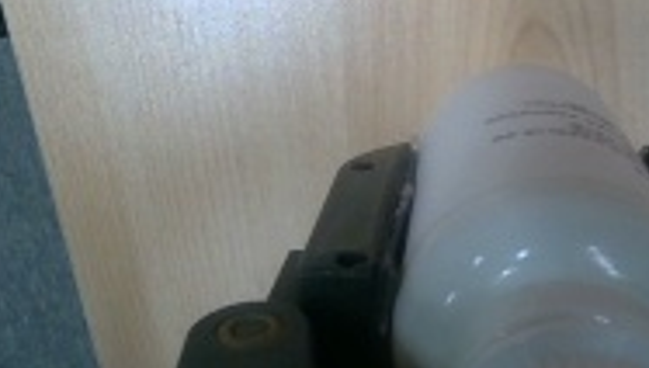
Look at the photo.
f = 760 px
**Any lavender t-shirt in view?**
No

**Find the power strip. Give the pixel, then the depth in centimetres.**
This photo doesn't show any power strip.

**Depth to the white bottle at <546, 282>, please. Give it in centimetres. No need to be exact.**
7 centimeters from the camera.

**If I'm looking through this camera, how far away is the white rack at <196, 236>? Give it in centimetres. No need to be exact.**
I don't see a white rack.

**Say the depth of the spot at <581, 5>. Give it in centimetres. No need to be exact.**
The spot at <581, 5> sits about 17 centimeters away.

